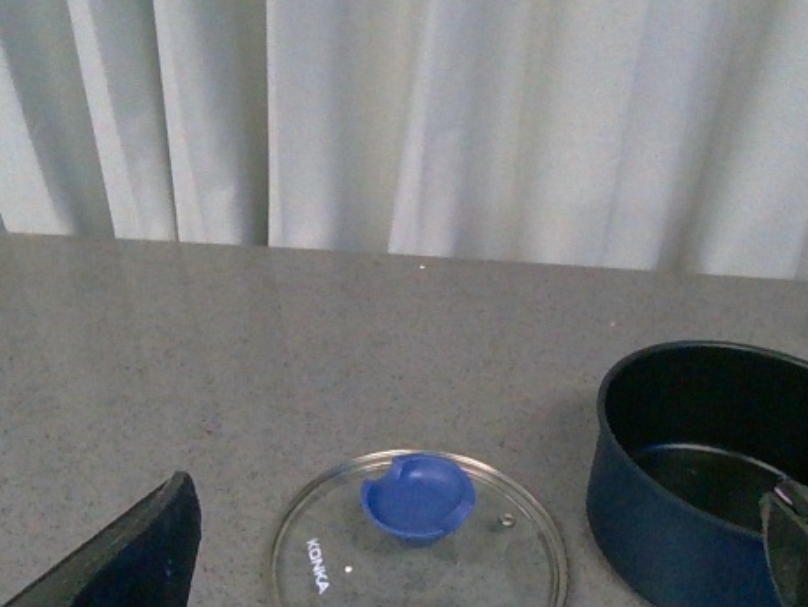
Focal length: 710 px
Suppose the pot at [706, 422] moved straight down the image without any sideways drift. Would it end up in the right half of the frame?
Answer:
yes
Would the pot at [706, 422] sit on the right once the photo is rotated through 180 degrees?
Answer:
no
